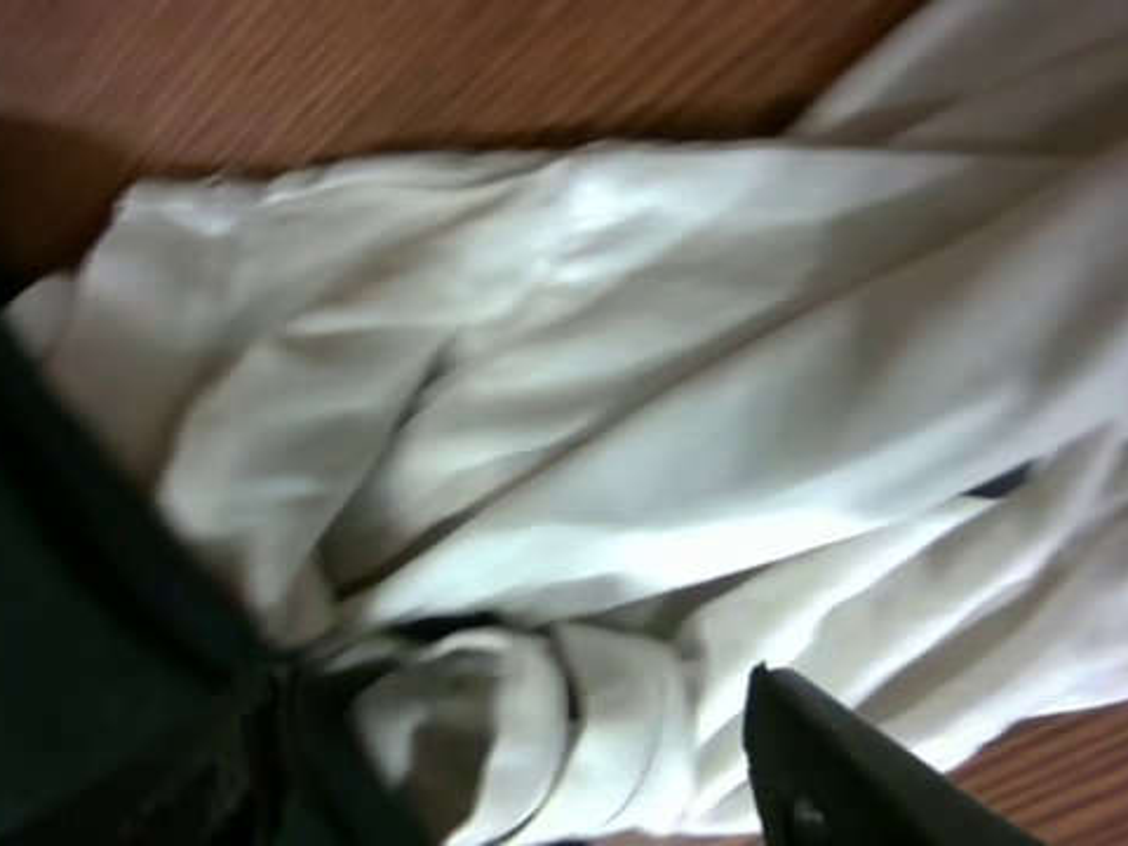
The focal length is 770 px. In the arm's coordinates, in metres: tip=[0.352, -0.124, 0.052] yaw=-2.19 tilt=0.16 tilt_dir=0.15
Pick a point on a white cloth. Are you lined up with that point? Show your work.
White cloth: pixel (616, 386)
Spot straight below the gripper: (549, 552)
Error right in the image ≈ 0.010 m
Error up in the image ≈ 0.027 m
Image right, in the arm's axes = (cos(yaw), sin(yaw)) = (cos(-2.19), sin(-2.19)) = (-0.580, -0.814)
Image up, in the arm's axes = (-sin(yaw), cos(yaw)) = (0.814, -0.580)
Move = error right * image right + error up * image up = 0.010 * (-0.580, -0.814) + 0.027 * (0.814, -0.580) = (0.016, -0.024) m
Goal = tip + move = (0.352, -0.124) + (0.016, -0.024) = (0.368, -0.148) m
Length of the move = sqrt(0.016^2 + (-0.024)^2) = 0.029 m
Lined up (within 0.02 m)? 0.029 >= 0.02, so no
